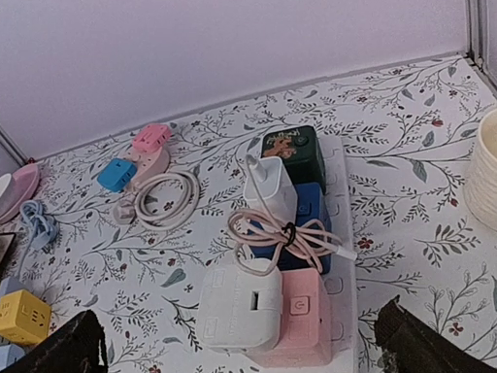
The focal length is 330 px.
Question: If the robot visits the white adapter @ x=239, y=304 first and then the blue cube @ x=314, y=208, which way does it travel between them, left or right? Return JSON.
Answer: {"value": "right"}

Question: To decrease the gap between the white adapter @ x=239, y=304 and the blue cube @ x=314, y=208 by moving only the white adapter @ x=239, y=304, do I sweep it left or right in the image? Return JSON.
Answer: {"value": "right"}

